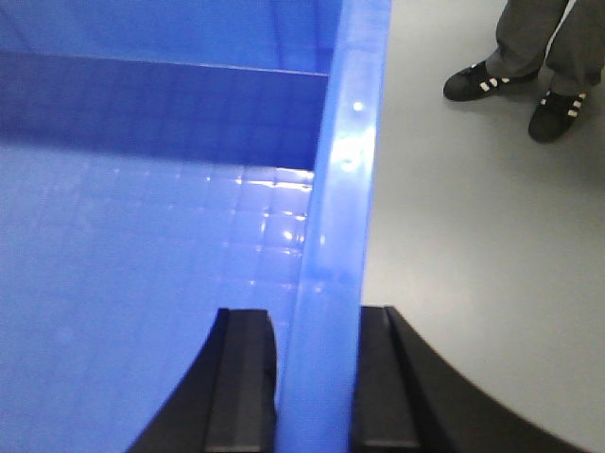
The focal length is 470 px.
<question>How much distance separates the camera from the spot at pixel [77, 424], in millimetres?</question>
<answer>approx. 243 mm</answer>
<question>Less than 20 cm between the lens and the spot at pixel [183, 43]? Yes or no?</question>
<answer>no</answer>
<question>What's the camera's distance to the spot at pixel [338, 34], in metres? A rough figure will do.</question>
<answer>approx. 0.20 m</answer>
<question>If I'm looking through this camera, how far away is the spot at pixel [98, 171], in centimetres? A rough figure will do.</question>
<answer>approx. 31 cm</answer>
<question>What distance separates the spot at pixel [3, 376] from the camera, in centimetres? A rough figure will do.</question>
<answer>approx. 22 cm</answer>
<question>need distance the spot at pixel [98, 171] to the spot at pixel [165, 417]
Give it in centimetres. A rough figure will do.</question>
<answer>approx. 27 cm</answer>
